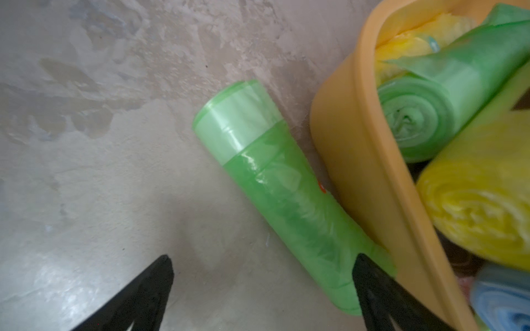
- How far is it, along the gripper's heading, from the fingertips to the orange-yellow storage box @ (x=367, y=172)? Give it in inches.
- About 1.4 inches.
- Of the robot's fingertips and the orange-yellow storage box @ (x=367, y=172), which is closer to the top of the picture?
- The orange-yellow storage box @ (x=367, y=172) is closer to the top edge than the robot's fingertips.
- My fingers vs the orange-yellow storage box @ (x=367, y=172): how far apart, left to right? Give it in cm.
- Something like 6.2 centimetres right.
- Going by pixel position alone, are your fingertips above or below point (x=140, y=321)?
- The fingertips appear above point (x=140, y=321) in the 2D image.
